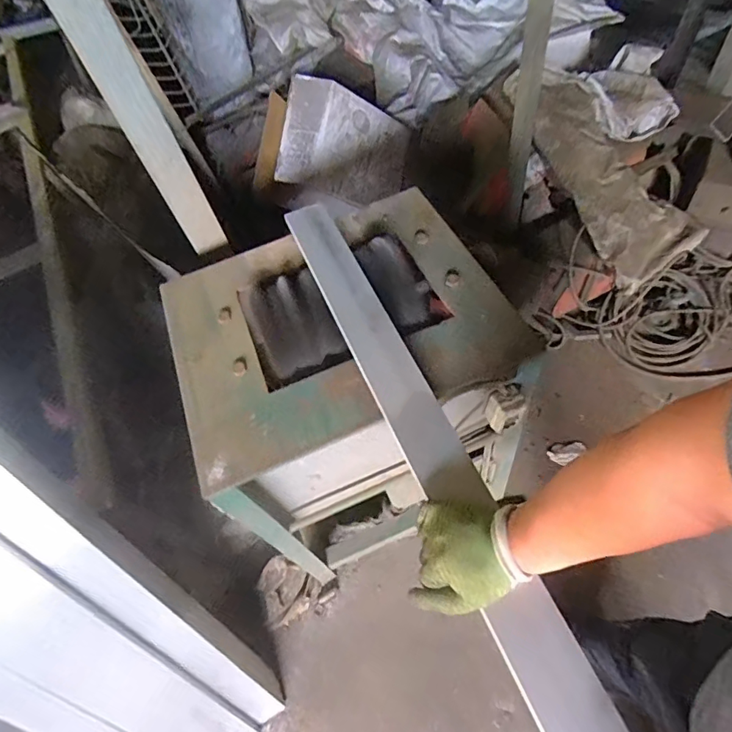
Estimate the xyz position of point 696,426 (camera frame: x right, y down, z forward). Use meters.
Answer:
(0.243, 0.045, 0.343)

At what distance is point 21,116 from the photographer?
1.927 meters

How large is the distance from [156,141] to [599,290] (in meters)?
1.385

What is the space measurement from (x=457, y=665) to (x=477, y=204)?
1.465 meters

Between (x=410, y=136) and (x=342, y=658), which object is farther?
(x=410, y=136)

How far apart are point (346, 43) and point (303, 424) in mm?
2052

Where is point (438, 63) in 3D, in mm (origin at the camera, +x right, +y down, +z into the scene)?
(314, -1315, 2026)

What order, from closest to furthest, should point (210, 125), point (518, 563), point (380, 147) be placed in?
1. point (518, 563)
2. point (380, 147)
3. point (210, 125)

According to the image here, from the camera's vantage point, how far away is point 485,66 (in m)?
2.027

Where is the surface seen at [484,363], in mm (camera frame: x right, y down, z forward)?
(206, -5, 810)

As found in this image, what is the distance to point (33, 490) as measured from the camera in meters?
0.722

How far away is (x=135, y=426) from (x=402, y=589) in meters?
0.840

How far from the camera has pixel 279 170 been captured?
5.323 feet

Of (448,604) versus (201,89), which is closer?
(448,604)

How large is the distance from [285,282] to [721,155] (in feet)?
5.340

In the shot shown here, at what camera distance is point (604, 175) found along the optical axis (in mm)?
1460

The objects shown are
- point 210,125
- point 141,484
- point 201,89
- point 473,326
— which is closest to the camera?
point 473,326

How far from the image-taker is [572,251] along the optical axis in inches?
57.21

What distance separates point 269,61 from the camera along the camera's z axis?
2337 millimetres

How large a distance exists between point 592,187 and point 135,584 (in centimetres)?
157.2

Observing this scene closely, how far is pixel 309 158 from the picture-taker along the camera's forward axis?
1600 mm

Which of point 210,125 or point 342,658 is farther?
point 210,125

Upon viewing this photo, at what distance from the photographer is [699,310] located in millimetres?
1620
